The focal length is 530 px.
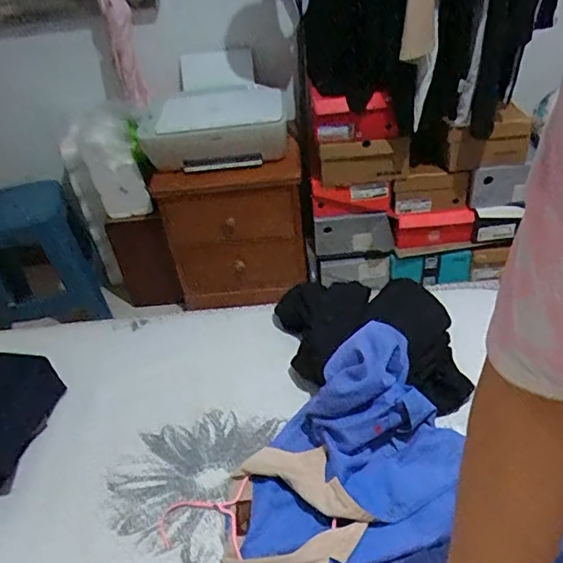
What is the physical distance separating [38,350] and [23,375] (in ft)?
0.192

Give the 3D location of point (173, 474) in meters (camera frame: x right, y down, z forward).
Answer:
(-0.164, 0.294, 0.810)

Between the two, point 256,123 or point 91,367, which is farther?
point 256,123

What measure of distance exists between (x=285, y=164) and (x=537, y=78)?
673mm

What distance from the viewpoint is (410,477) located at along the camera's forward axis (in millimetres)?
728

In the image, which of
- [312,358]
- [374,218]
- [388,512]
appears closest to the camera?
[388,512]

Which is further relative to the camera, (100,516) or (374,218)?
(374,218)

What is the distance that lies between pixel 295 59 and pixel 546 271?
122.3 cm

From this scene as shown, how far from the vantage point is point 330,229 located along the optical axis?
1.584 metres

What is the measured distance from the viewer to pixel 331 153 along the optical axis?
141.4 centimetres

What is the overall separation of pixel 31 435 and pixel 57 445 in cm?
4.5

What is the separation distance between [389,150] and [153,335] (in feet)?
2.659

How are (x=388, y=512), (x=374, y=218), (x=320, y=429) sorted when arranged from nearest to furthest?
(x=388, y=512), (x=320, y=429), (x=374, y=218)

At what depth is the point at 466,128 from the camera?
1.405 meters

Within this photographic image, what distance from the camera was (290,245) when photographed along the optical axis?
165.6 cm

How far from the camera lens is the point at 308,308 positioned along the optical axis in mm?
989

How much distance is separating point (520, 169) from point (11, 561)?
145.5 cm

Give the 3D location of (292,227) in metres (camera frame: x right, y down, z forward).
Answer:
(0.034, -0.164, 1.632)

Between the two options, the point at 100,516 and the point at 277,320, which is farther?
the point at 277,320

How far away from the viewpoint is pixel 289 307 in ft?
3.309

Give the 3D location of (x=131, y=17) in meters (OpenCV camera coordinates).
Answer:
(-0.381, -0.671, 1.353)

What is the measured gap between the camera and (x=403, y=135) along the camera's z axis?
1.427 metres

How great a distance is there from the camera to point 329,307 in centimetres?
96.7
